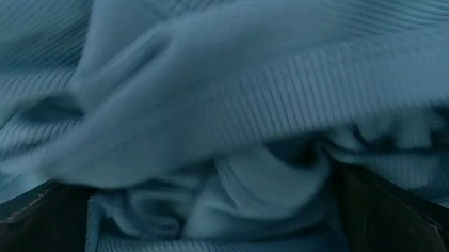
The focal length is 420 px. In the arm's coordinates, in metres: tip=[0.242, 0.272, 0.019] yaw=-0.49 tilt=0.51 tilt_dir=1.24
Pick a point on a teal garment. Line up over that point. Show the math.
Teal garment: at (177, 36)
Where the gripper would land: (215, 173)
Offset right in the image ≈ -0.005 m
Offset up in the image ≈ 0.055 m
Image right, in the arm's axes = (cos(yaw), sin(yaw)) = (cos(-0.49), sin(-0.49)) = (0.882, -0.471)
Image up, in the arm's axes = (-sin(yaw), cos(yaw)) = (0.471, 0.882)
Move = offset right × image right + offset up × image up = -0.005 × (0.882, -0.471) + 0.055 × (0.471, 0.882) = (0.021, 0.051) m
Goal = tip + move = (0.242, 0.272) + (0.021, 0.051) = (0.263, 0.323) m
Distance to move = √(0.021² + 0.051²) = 0.055 m
Lined up to begin with (within 0.02 m)? 0.055 ≥ 0.02, so no
